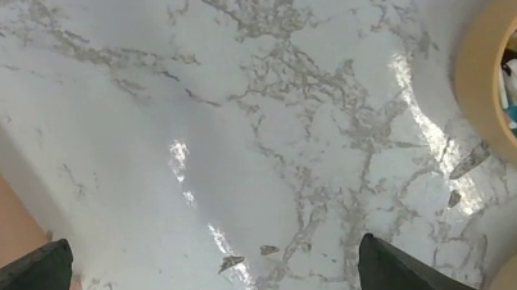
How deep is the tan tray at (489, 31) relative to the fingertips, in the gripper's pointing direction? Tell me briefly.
That'd be 8.9 centimeters.

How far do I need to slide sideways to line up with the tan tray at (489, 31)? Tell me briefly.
About 10.6 centimeters to the right.

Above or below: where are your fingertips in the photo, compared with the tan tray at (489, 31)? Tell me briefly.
The fingertips appear below the tan tray at (489, 31) in the photo.

